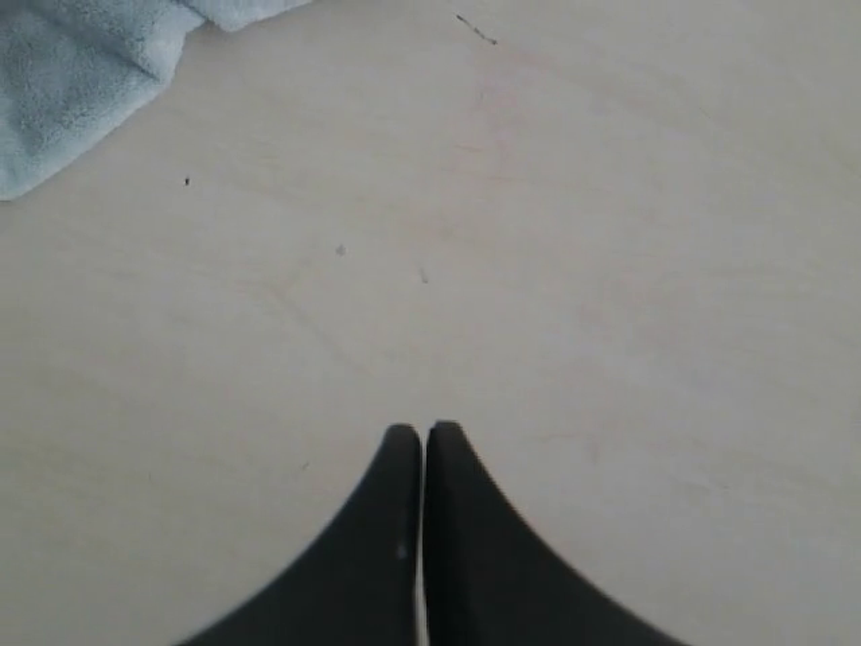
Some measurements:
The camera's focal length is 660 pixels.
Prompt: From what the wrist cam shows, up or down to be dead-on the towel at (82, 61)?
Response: Up.

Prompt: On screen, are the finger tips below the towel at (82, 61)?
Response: Yes.

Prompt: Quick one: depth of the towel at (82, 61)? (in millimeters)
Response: 300 mm.

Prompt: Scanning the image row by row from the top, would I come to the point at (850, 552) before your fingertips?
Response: No.

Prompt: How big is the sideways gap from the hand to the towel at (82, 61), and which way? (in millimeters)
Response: 152 mm to the left.

